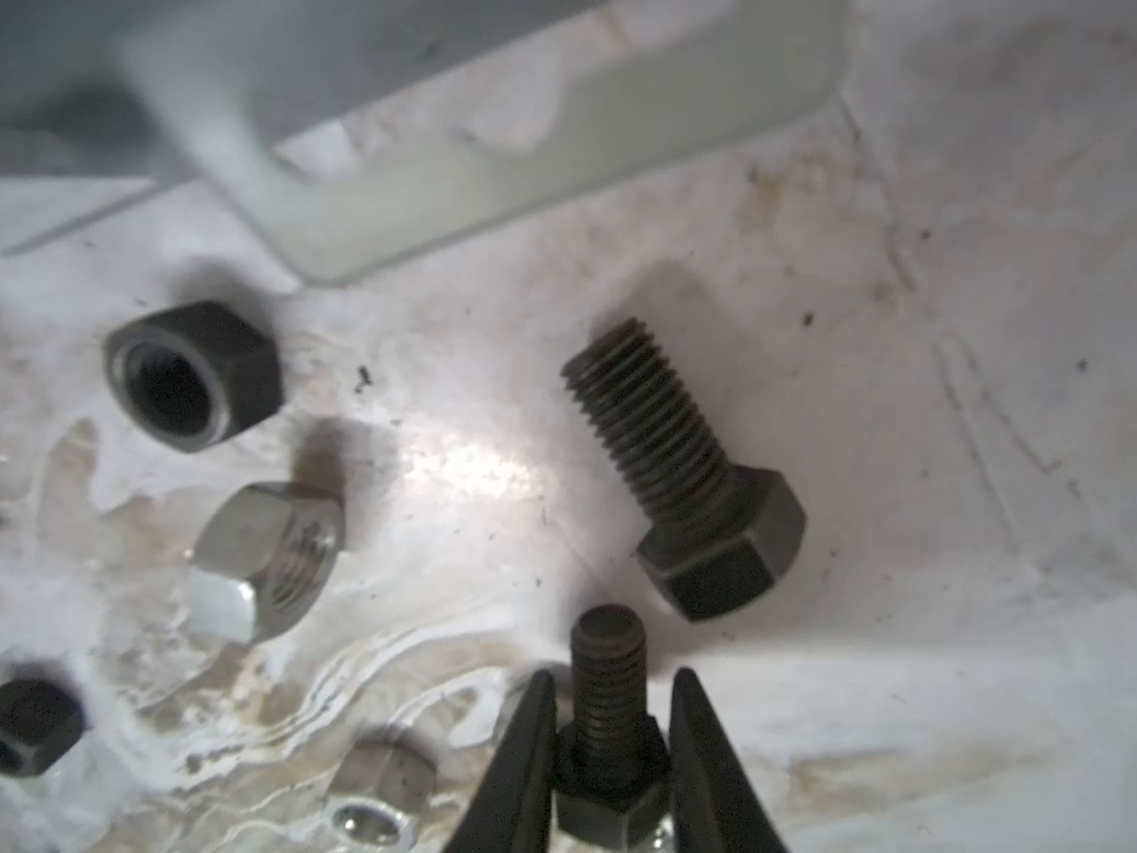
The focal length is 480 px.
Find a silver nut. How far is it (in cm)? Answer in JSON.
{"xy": [266, 549], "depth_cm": 7.7}
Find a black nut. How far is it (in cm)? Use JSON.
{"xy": [205, 368], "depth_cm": 7.4}
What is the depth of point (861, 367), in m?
0.077
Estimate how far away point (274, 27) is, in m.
0.064
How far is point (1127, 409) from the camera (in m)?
0.076
